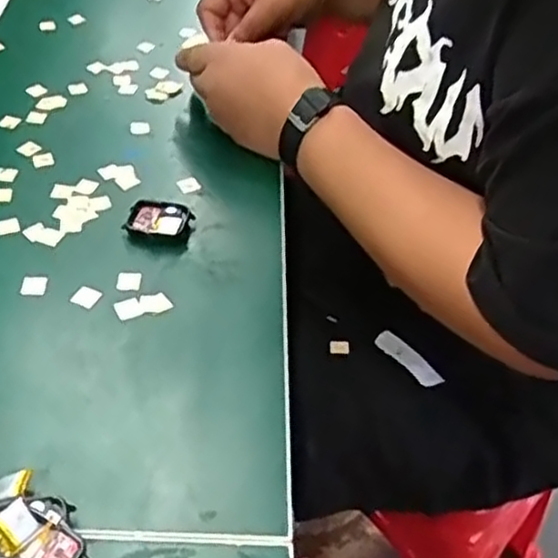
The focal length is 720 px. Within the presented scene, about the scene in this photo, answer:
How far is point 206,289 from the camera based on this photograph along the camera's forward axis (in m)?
0.491

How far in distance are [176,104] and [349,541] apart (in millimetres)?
757

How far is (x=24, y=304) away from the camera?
0.471 meters

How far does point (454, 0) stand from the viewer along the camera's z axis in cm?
41.9

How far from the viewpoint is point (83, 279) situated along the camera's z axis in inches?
19.09

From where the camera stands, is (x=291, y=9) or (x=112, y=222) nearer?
(x=112, y=222)

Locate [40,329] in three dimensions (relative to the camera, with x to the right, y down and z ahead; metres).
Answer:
(-0.154, 0.032, 0.459)

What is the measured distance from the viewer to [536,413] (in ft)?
1.946

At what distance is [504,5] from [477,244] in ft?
0.447

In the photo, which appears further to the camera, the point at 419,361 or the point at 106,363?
the point at 419,361

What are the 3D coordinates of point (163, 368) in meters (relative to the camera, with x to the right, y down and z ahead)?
(-0.072, 0.055, 0.443)

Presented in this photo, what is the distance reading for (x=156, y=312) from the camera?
0.469 meters

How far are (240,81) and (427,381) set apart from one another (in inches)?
11.10

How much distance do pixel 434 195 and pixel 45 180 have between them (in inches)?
11.69

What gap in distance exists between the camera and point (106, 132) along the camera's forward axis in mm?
614

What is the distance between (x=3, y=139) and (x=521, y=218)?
414 mm

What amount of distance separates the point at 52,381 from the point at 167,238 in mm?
135

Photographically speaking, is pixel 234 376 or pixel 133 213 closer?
pixel 234 376

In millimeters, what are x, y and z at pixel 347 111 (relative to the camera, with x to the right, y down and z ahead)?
(49, -121, 532)

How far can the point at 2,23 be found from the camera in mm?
732

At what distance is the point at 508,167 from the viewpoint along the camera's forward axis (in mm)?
424

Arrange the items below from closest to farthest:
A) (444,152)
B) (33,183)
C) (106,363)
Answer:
1. (106,363)
2. (444,152)
3. (33,183)

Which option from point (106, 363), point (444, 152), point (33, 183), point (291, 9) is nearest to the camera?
point (106, 363)
